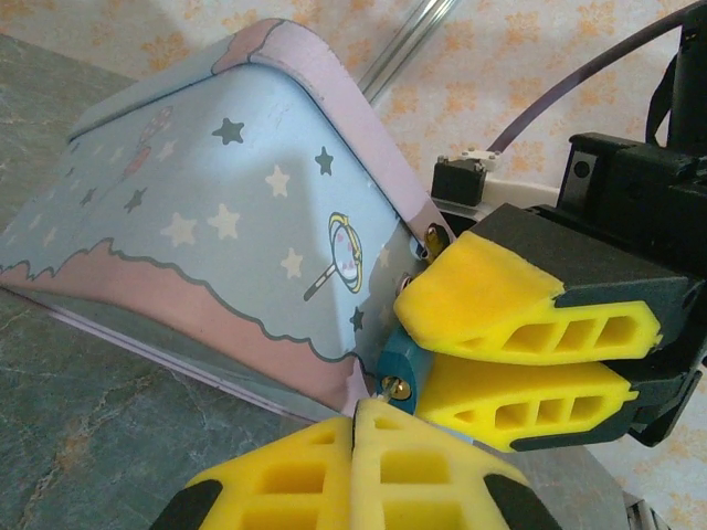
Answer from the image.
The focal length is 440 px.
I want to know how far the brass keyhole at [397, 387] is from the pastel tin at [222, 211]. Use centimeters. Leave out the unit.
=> 6.1
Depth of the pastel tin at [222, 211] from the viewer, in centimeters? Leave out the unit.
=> 8.5
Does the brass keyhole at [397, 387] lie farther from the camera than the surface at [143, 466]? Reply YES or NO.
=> NO.
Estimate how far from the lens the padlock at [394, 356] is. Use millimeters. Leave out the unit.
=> 107
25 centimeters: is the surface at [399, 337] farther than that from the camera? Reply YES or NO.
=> NO.
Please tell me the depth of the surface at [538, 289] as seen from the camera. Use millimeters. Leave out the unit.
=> 103
